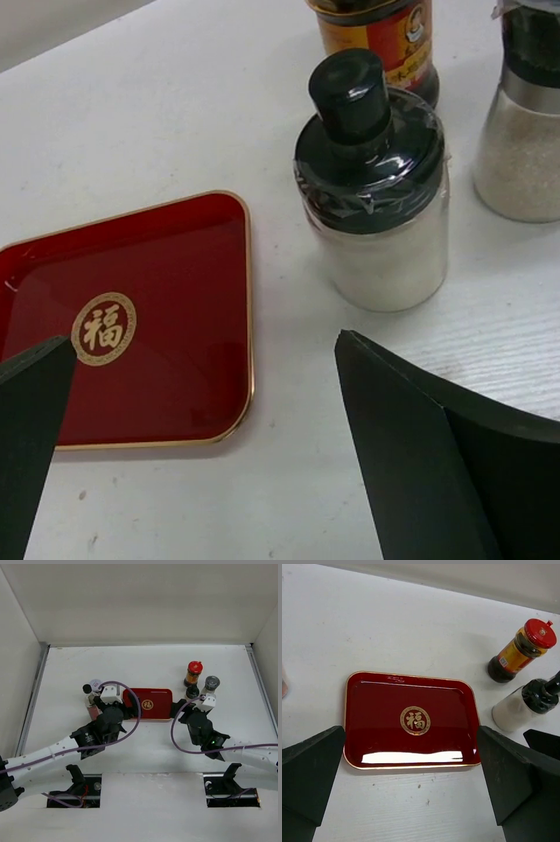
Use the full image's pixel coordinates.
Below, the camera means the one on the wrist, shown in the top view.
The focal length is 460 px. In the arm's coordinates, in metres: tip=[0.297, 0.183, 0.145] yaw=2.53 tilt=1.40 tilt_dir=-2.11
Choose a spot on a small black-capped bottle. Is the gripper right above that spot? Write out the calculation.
Small black-capped bottle: at (375, 198)
Where the gripper would land: (307, 421)
Offset right in the picture: about 0.060 m
Offset up in the picture: about 0.053 m
Picture right, in the arm's axes = (cos(yaw), sin(yaw)) = (cos(2.53), sin(2.53)) = (-0.819, 0.574)
Picture up, in the arm's axes = (-sin(yaw), cos(yaw)) = (-0.574, -0.819)
Move = offset right * picture right + offset up * picture up = 0.060 * (-0.819, 0.574) + 0.053 * (-0.574, -0.819) = (-0.080, -0.009) m
New position = tip + move = (0.297, 0.183) + (-0.080, -0.009) = (0.217, 0.174) m
Length of the move = sqrt((-0.080)^2 + (-0.009)^2) = 0.081 m
Lined up (within 0.02 m)? 0.081 >= 0.02, so no
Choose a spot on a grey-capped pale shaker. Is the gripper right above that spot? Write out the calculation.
Grey-capped pale shaker: at (538, 128)
Where the gripper would land: (307, 421)
Offset right in the picture: about 0.131 m
Offset up in the picture: about 0.095 m
Picture right, in the arm's axes = (cos(yaw), sin(yaw)) = (cos(2.53), sin(2.53)) = (-0.819, 0.574)
Picture up, in the arm's axes = (-sin(yaw), cos(yaw)) = (-0.574, -0.819)
Move = offset right * picture right + offset up * picture up = 0.131 * (-0.819, 0.574) + 0.095 * (-0.574, -0.819) = (-0.162, -0.003) m
New position = tip + move = (0.297, 0.183) + (-0.162, -0.003) = (0.135, 0.180) m
Length of the move = sqrt((-0.162)^2 + (-0.003)^2) = 0.162 m
Lined up (within 0.02 m)? 0.162 >= 0.02, so no
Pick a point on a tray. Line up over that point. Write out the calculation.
Tray: at (123, 327)
Where the gripper would land: (307, 421)
Offset right in the picture: about -0.121 m
Offset up in the picture: about 0.076 m
Picture right, in the arm's axes = (cos(yaw), sin(yaw)) = (cos(2.53), sin(2.53)) = (-0.819, 0.574)
Picture up, in the arm's axes = (-sin(yaw), cos(yaw)) = (-0.574, -0.819)
Move = offset right * picture right + offset up * picture up = -0.121 * (-0.819, 0.574) + 0.076 * (-0.574, -0.819) = (0.055, -0.132) m
New position = tip + move = (0.297, 0.183) + (0.055, -0.132) = (0.352, 0.051) m
Length of the move = sqrt(0.055^2 + (-0.132)^2) = 0.143 m
Lined up before moving (within 0.02 m)? 0.143 >= 0.02, so no
